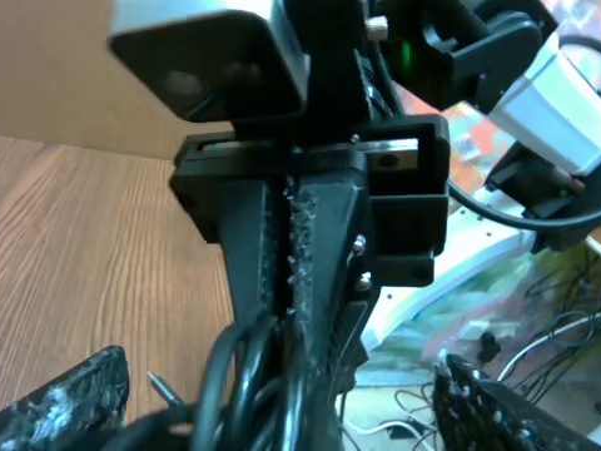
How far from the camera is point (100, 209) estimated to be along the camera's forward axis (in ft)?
2.15

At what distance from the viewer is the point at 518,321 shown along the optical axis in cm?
153.6

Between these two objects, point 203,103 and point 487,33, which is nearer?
point 203,103

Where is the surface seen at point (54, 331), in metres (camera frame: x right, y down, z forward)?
(-0.285, 0.123, 0.460)

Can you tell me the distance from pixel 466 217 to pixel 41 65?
72.4 centimetres

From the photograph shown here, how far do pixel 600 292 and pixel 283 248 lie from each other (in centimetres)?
132.2

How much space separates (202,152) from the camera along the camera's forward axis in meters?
0.15

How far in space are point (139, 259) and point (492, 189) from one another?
47.2cm

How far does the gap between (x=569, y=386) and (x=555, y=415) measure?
0.25m

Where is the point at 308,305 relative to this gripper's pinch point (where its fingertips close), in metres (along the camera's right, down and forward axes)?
(0.006, -0.012, 0.019)

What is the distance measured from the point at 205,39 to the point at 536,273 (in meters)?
1.54

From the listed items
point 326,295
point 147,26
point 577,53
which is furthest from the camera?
point 577,53

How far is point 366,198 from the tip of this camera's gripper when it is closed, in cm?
6.0

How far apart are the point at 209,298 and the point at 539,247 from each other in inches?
16.00

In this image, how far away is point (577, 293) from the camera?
48.10 inches

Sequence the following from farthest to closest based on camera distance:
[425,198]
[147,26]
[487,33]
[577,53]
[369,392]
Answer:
[369,392], [577,53], [487,33], [425,198], [147,26]

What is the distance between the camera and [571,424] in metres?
1.78

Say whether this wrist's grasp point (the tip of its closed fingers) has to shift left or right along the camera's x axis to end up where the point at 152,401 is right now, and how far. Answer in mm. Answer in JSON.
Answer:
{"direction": "left", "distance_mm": 156}

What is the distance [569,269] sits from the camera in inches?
53.41

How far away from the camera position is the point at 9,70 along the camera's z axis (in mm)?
680

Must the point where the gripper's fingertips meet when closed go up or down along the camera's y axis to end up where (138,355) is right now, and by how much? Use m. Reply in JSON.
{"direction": "down", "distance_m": 0.118}

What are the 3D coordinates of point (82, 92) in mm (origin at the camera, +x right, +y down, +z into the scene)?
(-398, -243, 725)

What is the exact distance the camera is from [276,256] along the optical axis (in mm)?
132

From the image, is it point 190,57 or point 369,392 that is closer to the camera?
point 190,57

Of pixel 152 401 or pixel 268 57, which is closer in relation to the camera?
pixel 268 57

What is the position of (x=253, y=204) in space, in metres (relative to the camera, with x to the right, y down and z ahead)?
(-0.015, -0.007, 0.132)

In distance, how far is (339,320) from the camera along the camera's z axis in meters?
0.13
